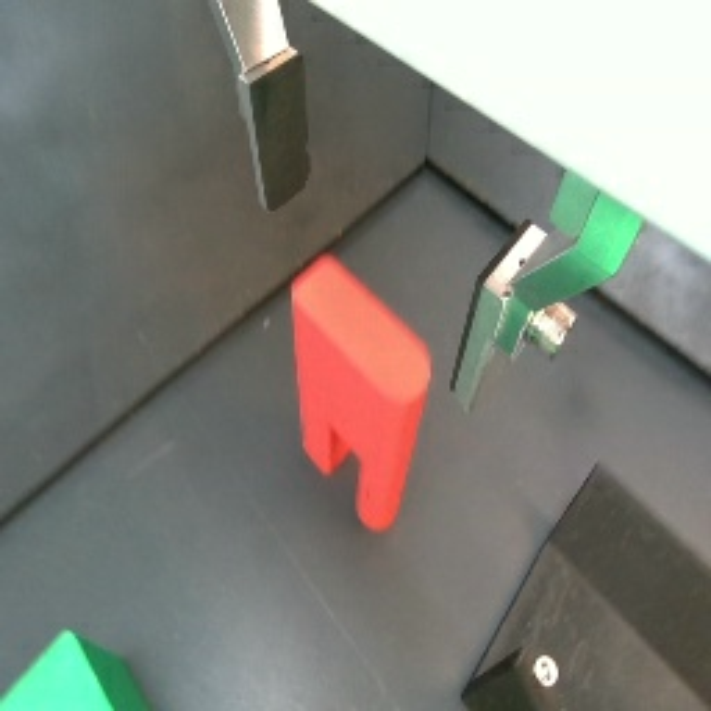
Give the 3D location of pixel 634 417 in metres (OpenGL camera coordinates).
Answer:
(0.183, -0.030, -0.274)

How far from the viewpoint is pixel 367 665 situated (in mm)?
208

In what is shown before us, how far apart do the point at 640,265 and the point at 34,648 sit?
1.300ft

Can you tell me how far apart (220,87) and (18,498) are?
21.5 centimetres

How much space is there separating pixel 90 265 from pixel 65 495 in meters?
0.098

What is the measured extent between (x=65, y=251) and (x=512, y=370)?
27.5 centimetres

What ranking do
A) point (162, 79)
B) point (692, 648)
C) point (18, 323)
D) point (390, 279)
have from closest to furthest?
point (692, 648)
point (18, 323)
point (162, 79)
point (390, 279)

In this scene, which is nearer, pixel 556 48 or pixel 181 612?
pixel 556 48

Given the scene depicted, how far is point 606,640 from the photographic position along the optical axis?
8.22 inches

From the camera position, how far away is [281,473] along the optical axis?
252 mm

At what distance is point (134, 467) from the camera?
250mm

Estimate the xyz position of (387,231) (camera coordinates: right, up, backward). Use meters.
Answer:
(0.032, 0.074, -0.346)

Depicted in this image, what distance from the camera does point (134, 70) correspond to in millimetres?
250

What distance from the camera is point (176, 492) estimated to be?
24.4 cm

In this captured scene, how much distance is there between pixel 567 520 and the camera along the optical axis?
22.5 cm

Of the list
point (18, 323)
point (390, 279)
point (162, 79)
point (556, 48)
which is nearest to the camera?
point (556, 48)

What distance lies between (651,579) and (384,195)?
0.848ft

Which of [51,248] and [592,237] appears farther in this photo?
[51,248]

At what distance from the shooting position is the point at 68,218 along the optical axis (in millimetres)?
236

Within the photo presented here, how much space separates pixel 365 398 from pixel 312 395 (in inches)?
1.82

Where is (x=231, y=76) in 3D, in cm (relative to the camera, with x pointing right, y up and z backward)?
(-7.5, 13.7, -28.1)

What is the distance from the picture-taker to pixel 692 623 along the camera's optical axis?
199mm

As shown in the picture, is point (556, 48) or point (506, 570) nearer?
point (556, 48)
